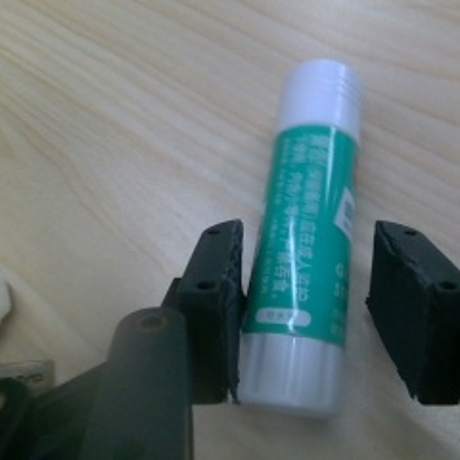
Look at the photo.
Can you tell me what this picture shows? A green and white glue stick lies on a light wood-grain surface between the two black jaws of a gripper.
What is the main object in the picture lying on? A light wood-grain surface
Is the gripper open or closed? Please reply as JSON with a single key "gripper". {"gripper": "open"}
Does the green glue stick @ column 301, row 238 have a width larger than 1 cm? yep
